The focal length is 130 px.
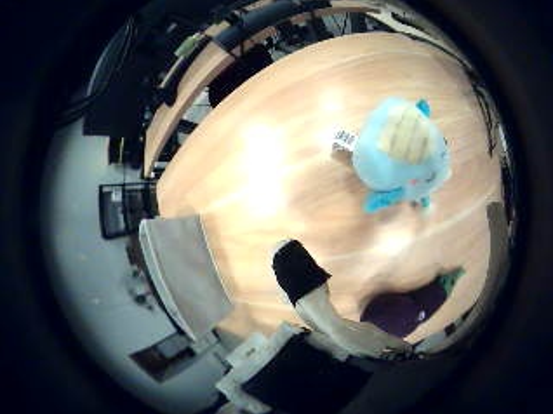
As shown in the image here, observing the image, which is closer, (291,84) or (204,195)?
(291,84)

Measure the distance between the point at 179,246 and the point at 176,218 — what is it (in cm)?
7.1

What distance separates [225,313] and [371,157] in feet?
1.568

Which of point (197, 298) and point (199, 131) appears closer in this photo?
point (197, 298)

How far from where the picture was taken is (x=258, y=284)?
0.913 feet

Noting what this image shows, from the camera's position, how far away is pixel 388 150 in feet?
0.298

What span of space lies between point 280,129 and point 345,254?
239mm

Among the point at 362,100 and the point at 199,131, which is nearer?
the point at 362,100

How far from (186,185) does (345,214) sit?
45.5 cm

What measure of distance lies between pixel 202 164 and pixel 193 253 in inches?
9.60

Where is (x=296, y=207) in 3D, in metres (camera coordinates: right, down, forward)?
(0.033, 0.002, 0.218)

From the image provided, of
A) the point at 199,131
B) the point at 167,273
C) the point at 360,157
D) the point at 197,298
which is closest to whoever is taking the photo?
the point at 360,157

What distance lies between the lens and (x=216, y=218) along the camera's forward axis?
0.317 meters

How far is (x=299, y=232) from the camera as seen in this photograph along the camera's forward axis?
8.64 inches

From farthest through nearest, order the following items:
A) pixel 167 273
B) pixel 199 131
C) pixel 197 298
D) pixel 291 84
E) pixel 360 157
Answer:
pixel 199 131 > pixel 197 298 > pixel 167 273 > pixel 291 84 > pixel 360 157

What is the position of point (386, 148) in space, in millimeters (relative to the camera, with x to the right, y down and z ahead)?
(103, -54, 92)

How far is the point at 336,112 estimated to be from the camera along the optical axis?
167 mm

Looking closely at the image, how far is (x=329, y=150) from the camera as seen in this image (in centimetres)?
18.2

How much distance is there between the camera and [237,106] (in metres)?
0.253

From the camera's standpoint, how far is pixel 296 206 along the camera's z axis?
218 millimetres

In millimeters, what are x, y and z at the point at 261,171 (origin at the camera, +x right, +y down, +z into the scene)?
(-28, -67, 241)

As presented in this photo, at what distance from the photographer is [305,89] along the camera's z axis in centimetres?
18.1

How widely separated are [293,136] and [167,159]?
230.9 cm
